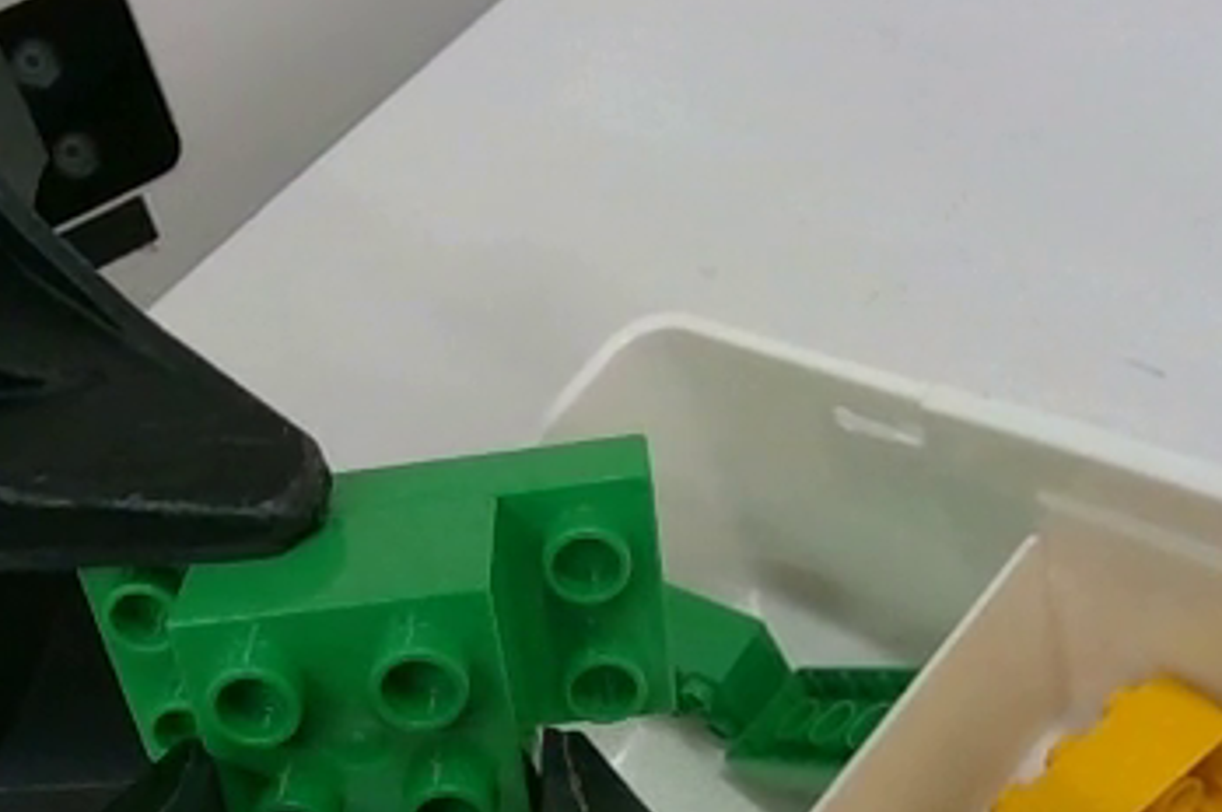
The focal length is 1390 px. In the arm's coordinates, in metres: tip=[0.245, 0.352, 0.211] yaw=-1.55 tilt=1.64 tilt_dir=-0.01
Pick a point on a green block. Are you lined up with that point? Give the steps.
Green block: at (365, 677)
Going straight down, the gripper lands at: (389, 769)
Offset right in the image ≈ 0.008 m
Offset up in the image ≈ -0.004 m
Image right, in the arm's axes = (cos(yaw), sin(yaw)) = (cos(-1.55), sin(-1.55)) = (0.021, -1.000)
Image up, in the arm's axes = (-sin(yaw), cos(yaw)) = (1.000, 0.021)
Move = offset right × image right + offset up × image up = 0.008 × (0.021, -1.000) + (-0.004) × (1.000, 0.021) = (-0.004, -0.008) m
Goal = tip + move = (0.245, 0.352) + (-0.004, -0.008) = (0.241, 0.344) m
Length of the move = √((-0.004)² + (-0.008)²) = 0.009 m
Lined up (within 0.02 m)? 0.009 < 0.02, so yes
